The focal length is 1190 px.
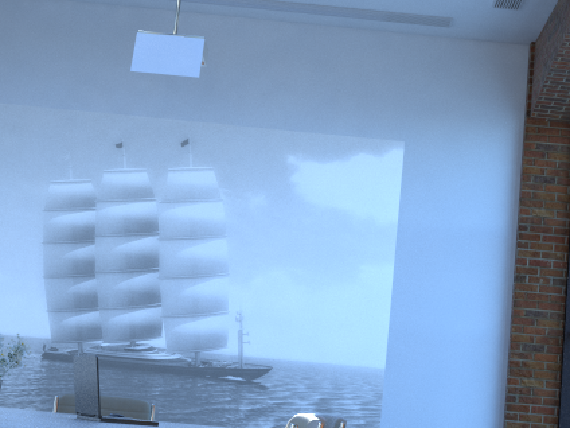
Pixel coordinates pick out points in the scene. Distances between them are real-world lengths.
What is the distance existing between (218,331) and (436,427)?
5.98 feet

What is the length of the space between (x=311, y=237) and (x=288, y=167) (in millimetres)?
586

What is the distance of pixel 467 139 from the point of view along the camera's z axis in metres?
9.41

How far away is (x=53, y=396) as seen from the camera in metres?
9.20

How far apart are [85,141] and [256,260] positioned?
1643mm

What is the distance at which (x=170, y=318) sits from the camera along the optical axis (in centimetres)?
926

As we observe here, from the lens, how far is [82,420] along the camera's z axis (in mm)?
5207

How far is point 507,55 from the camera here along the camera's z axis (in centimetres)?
951

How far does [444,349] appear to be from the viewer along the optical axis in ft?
30.0

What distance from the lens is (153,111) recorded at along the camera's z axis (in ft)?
31.3

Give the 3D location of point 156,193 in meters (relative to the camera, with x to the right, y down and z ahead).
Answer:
(-1.00, -0.16, 9.43)

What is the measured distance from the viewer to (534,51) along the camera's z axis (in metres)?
9.41

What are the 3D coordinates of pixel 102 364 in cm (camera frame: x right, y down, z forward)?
(-138, 114, 923)

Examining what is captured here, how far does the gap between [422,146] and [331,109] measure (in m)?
0.78

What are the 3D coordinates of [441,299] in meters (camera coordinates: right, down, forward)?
(1.22, 0.66, 9.21)

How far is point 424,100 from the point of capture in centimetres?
948

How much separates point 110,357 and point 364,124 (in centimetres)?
267

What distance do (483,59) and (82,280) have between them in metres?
3.61
